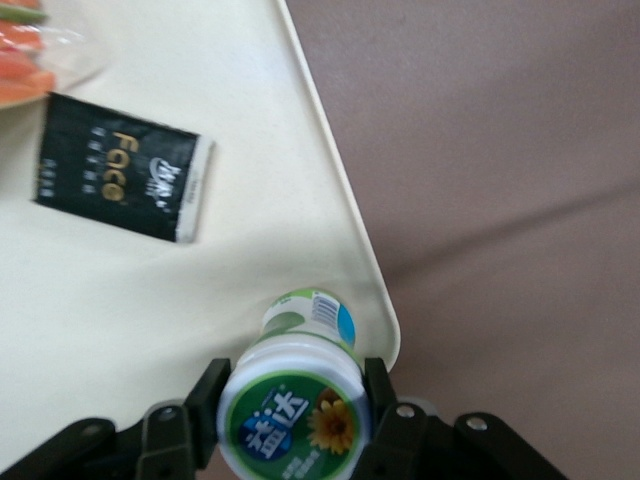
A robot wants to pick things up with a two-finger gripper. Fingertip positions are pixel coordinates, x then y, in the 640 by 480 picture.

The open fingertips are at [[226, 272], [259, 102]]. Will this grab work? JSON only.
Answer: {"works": false, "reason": "misses"}

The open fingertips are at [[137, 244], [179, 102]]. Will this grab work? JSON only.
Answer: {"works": true}

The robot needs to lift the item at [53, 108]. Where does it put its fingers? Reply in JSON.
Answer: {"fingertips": [[123, 239], [151, 95]]}

